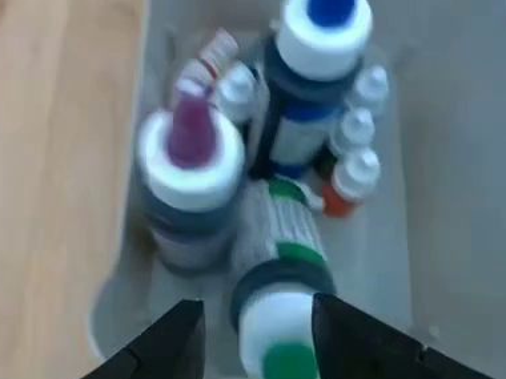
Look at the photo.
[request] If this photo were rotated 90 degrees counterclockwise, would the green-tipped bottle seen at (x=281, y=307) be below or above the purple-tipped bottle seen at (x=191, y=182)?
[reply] above
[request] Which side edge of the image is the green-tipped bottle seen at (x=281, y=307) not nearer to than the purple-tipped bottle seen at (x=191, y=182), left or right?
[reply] left
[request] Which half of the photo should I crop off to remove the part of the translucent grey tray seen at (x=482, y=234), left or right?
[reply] right
